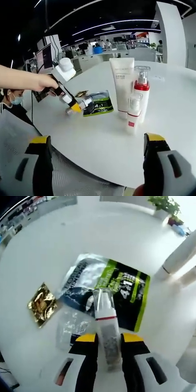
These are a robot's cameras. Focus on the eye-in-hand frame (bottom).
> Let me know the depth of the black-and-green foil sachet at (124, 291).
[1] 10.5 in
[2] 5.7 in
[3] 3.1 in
2
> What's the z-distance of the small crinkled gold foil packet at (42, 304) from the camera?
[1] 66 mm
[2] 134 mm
2
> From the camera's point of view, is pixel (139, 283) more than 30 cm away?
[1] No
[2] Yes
1
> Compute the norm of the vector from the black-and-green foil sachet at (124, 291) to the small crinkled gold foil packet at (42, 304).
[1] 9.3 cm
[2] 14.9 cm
2
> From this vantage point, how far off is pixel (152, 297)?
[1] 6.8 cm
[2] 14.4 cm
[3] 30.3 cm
2
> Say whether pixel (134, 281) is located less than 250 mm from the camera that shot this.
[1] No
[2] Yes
2
